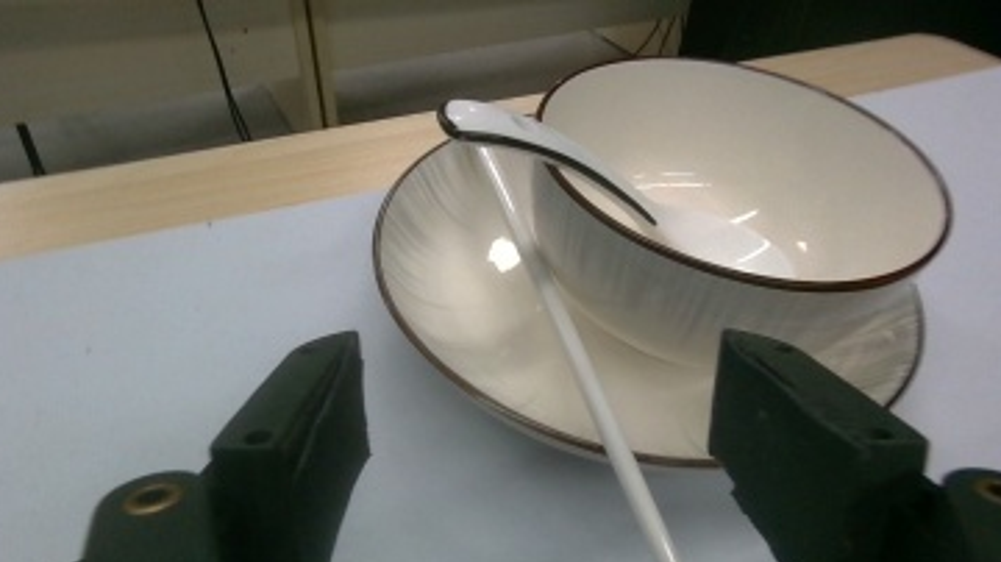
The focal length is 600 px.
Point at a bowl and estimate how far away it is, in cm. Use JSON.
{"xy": [743, 148], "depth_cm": 20.7}
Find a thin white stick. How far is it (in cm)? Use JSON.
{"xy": [621, 457], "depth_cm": 14.0}
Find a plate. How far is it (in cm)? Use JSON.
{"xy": [449, 274], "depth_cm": 22.3}
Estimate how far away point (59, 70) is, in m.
1.055
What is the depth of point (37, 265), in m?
0.225
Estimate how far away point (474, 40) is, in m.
1.402
